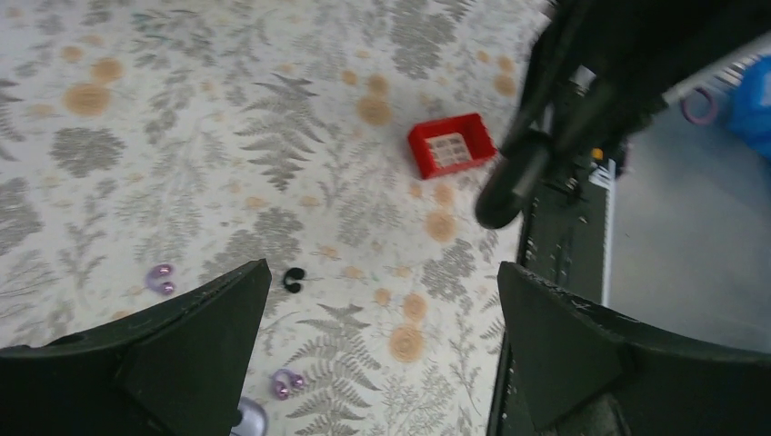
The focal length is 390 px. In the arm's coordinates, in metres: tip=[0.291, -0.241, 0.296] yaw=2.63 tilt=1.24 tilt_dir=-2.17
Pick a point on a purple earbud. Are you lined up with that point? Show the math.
Purple earbud: pixel (295, 379)
Going straight down, the gripper lands at: (311, 332)
Gap right in the picture: about -0.012 m
Gap up in the picture: about -0.046 m
Picture right, in the arm's axes = (cos(yaw), sin(yaw)) = (cos(2.63), sin(2.63)) = (-0.872, 0.490)
Picture up, in the arm's axes = (-sin(yaw), cos(yaw)) = (-0.490, -0.872)
Move = gap right * picture right + gap up * picture up = -0.012 * (-0.872, 0.490) + (-0.046) * (-0.490, -0.872) = (0.033, 0.034) m
Target = tip + move = (0.291, -0.241) + (0.033, 0.034) = (0.324, -0.207) m
Length of the move = sqrt(0.033^2 + 0.034^2) = 0.047 m
Lined up (within 0.02 m)? 0.047 >= 0.02, so no
